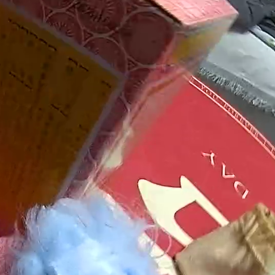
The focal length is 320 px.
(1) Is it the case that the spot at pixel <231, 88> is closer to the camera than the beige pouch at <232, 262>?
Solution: No.
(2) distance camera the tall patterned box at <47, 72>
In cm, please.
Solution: About 8.9 centimeters.
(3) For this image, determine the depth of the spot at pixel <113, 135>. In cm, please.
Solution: About 9.2 centimeters.
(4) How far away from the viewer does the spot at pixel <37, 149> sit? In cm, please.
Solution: About 10.7 centimeters.
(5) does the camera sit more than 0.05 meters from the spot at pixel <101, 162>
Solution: Yes.
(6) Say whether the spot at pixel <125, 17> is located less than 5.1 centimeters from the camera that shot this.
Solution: No.
